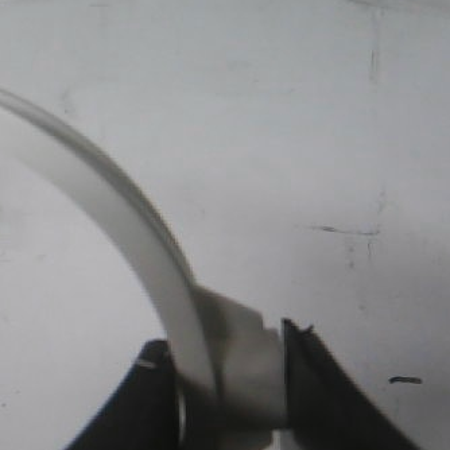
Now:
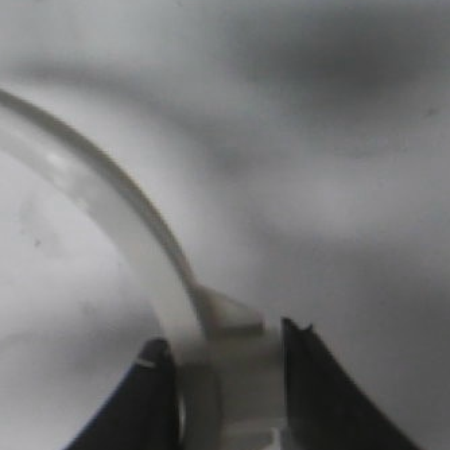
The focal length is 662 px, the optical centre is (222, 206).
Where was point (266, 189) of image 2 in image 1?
[175, 101]
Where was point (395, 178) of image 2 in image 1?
[236, 105]
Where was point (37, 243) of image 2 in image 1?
[63, 109]
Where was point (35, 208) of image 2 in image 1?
[66, 93]
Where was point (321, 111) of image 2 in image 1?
[206, 69]
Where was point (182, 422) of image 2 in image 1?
on the gripper
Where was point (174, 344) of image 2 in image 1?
on the gripper
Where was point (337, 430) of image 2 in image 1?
on the gripper
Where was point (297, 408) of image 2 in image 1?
on the gripper
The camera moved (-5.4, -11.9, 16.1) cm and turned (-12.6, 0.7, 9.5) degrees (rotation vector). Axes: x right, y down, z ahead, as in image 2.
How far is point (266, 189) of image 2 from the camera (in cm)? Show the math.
In image 1: (175, 101)
Lens distortion: small
Without the rotation = (175, 101) rotated by (12.6, -0.7, -9.5) degrees = (133, -45)
Shift in y = -45 - 189 = -234 px
Pixels from centre = -45 - 206 = -251 px
Depth = (focal length · move down - pixels from centre · move ahead) / shift = (662 · (-11.9) - (-251) · 16.1) / (-234) = (-7877.8 - (-4041.1)) / (-234) = -3836.7 / (-234) = 16.4 cm
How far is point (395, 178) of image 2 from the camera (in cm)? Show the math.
In image 1: (236, 105)
Lens distortion: small
Without the rotation = (236, 105) rotated by (12.6, -0.7, -9.5) degrees = (198, -51)
Shift in y = -51 - 178 = -229 px
Pixels from centre = -51 - 206 = -257 px
Depth = (focal length · move down - pixels from centre · move ahead) / shift = (662 · (-11.9) - (-257) · 16.1) / (-229) = (-7877.8 - (-4137.7)) / (-229) = -3740.1 / (-229) = 16.3 cm
